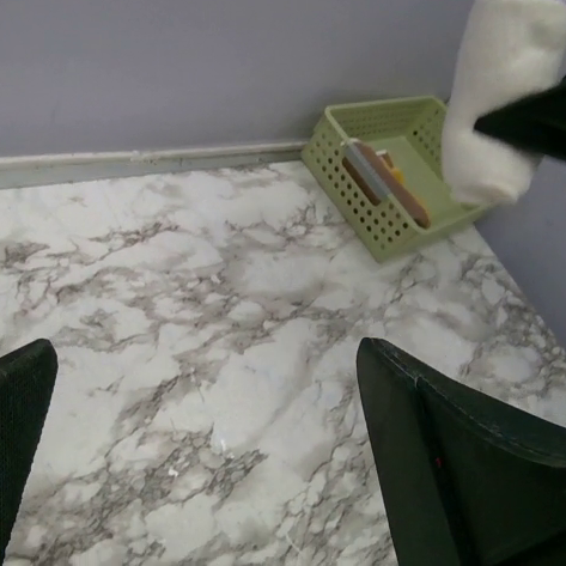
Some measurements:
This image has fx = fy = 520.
what sideways move puts the gripper in line with the towel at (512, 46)?
A. 227mm left B. 227mm right
Answer: B
If I'm looking through this camera, how far away is the towel?
A. 151mm B. 395mm C. 638mm D. 244mm
Answer: B
